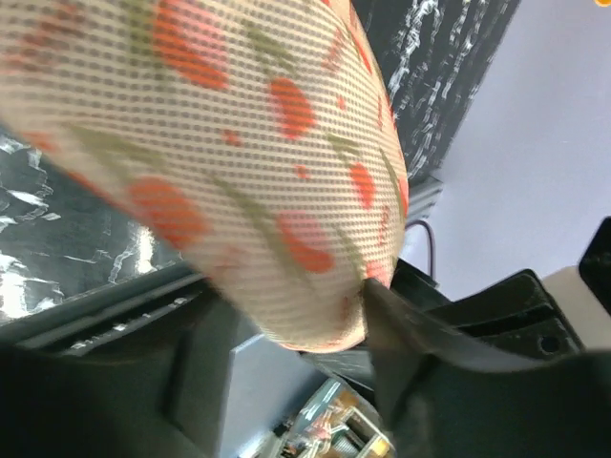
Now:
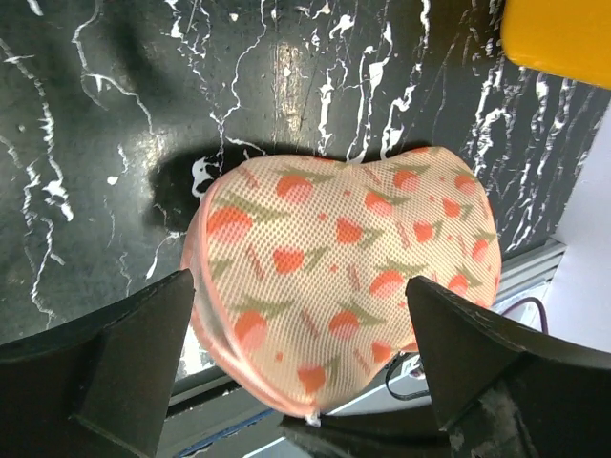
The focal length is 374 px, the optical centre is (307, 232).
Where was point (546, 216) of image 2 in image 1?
[438, 147]
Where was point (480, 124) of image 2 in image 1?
[415, 12]
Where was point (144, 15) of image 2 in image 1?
out of view
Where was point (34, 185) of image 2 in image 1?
out of view
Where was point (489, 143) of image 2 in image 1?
[417, 42]
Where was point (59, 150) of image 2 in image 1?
out of view
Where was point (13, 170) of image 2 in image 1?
out of view
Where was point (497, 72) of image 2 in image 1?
out of view
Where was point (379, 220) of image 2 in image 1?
[329, 78]
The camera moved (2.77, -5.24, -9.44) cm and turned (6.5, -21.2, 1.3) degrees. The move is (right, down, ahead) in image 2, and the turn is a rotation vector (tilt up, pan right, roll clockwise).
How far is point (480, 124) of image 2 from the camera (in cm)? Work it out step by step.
Same point in image 1: (415, 12)
Lens distortion: small
Without the rotation = (415, 12) rotated by (-6.5, 21.2, -1.3) degrees = (572, 26)
Parallax in y = 26 - 124 = -98 px
Pixels from centre = 26 - 232 = -206 px
Depth = (focal length * move down - pixels from centre * move ahead) / parallax = (374 * (-5.24) - (-206) * (-9.44)) / (-98) = (-1959.76 - 1944.64) / (-98) = -3904.4 / (-98) = 39.8 cm
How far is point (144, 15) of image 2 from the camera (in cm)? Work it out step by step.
Same point in image 1: out of view, so can't triangulate
Estimated depth ~ 20.3 cm
